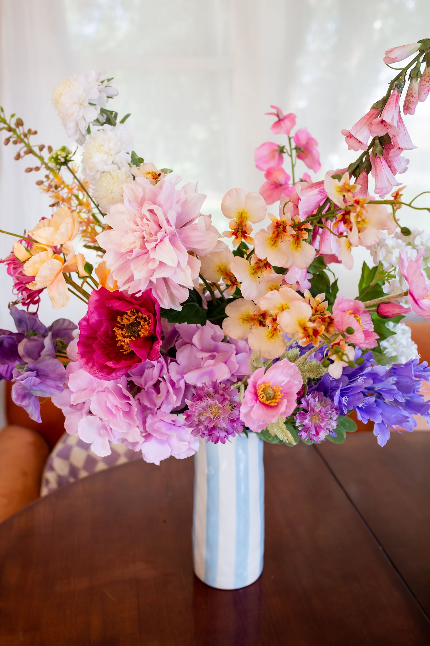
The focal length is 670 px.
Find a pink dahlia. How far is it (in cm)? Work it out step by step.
Pixel: (157, 240)
Opposite edges: (162, 306), (167, 178)
Size in pixels = sqrt((167 - 162)^2 + (306 - 178)^2) = 128 px
Actual size ≈ 15.5 cm
Depth = focal length * actual size / size in pixels = 670 * 15.5 / 128 = 81.1 cm
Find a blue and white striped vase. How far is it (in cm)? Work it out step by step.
Pixel: (229, 512)
Opposite edges: (226, 589), (232, 439)
Size in pixels = sqrt((232 - 226)^2 + (589 - 439)^2) = 150 px
Actual size ≈ 24.2 cm
Depth = focal length * actual size / size in pixels = 670 * 24.2 / 150 = 108.1 cm
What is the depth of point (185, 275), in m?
0.794
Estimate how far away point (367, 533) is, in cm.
127.7
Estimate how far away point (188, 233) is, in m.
0.820
